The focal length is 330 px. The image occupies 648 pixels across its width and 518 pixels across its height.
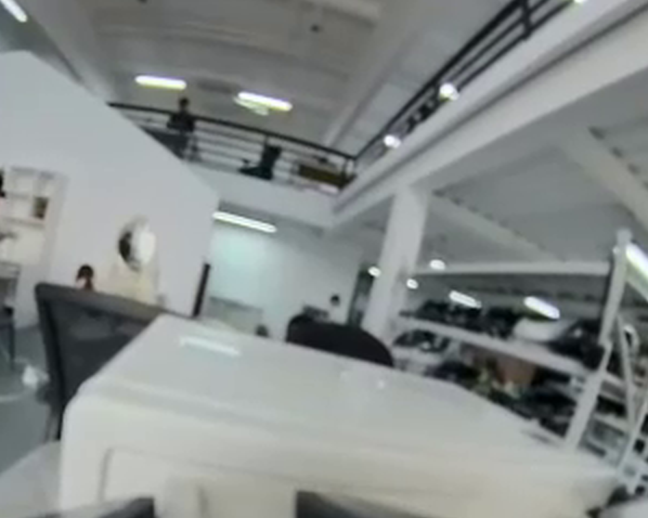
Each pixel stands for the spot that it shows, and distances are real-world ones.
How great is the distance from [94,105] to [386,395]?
451.6 centimetres

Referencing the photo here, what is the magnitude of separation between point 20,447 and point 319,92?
8.312m

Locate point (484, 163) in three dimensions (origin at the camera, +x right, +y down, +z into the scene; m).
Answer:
(1.156, -0.698, 2.415)

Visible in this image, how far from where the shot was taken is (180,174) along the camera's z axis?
11.653ft

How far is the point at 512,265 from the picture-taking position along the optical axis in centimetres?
185.4

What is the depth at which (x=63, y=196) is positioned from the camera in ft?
9.934

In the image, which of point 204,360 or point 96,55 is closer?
point 204,360

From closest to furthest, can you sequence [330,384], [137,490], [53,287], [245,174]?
[137,490]
[330,384]
[53,287]
[245,174]

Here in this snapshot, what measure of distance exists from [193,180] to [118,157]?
947 mm

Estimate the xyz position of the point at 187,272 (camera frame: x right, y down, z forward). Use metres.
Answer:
(-1.501, 0.107, 3.440)

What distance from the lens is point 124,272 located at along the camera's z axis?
120.62 inches

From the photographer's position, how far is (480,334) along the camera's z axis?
185.9 centimetres

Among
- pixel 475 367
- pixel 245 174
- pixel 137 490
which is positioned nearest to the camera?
pixel 137 490

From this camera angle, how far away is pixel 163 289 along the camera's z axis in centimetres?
332.1

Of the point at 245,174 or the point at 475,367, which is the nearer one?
the point at 475,367

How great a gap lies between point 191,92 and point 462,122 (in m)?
7.440

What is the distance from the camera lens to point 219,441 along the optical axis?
11.4cm

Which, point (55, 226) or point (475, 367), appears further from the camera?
point (55, 226)

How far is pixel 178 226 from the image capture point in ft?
11.401

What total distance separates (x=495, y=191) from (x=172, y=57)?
7.025m

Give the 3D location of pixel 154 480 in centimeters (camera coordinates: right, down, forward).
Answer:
(-6.6, 9.2, 10.2)

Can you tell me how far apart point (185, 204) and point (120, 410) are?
379.5 centimetres

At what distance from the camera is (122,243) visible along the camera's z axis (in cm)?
318.9
